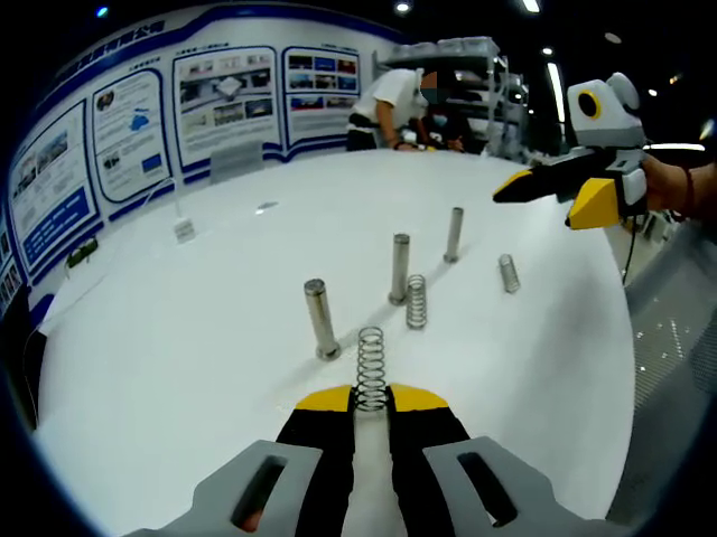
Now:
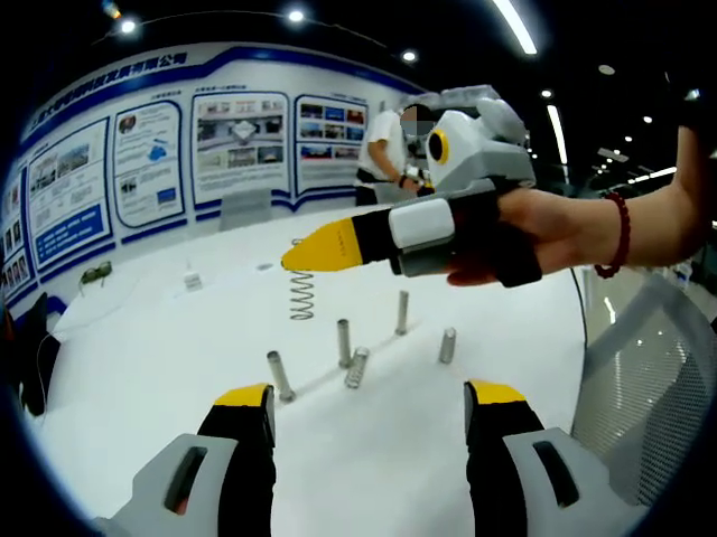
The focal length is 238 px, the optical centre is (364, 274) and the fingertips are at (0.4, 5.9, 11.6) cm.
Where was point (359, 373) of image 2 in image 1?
[420, 308]
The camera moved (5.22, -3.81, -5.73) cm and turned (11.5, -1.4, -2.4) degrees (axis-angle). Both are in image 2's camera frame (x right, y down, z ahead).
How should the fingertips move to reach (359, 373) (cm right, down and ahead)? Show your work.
In image 1: (420, 308)
Lens distortion: small
With the camera's turn undone = (420, 308) rotated by (-11.5, 1.4, 2.4) degrees = (427, 362)
Parallax in x = 427 - 359 = 68 px
Pixels from centre = 427 - 364 = 63 px
Depth = (focal length * move right - pixels from centre * move ahead) / parallax = (238 * 5.22 - 63 * (-5.73)) / 68 = (1242.36 - (-360.99)) / 68 = 1603.35 / 68 = 23.6 cm
Right of the camera ≈ -0.6 cm
Down from the camera ≈ 10.4 cm
From the fingertips = (right, down, depth) - fingertips = (-0.6, 10.4, 23.6) - (0.4, 5.9, 11.6) = (-1.0, 4.5, 12.0) cm
Would closing now pinch that exact spot? no
